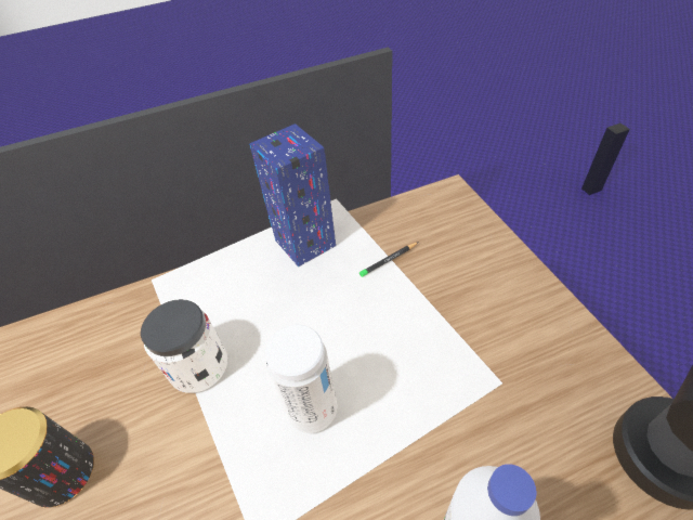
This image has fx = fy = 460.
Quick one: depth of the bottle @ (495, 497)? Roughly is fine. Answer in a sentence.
Measured from the camera, the bottle @ (495, 497) is 307 mm away.
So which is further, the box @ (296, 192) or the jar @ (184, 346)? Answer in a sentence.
Checking the box @ (296, 192) against the jar @ (184, 346), the farther from the camera turns out to be the box.
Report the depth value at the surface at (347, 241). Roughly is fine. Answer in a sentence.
The surface at (347, 241) has a depth from the camera of 756 mm.
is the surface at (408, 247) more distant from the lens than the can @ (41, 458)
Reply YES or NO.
YES
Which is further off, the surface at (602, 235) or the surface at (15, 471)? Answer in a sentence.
As for the surface at (602, 235) and the surface at (15, 471), the farther away is the surface at (602, 235).
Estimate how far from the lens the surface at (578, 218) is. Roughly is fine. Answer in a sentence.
From where the picture was taken, the surface at (578, 218) is about 2033 mm away.
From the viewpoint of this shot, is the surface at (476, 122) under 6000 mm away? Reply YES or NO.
YES
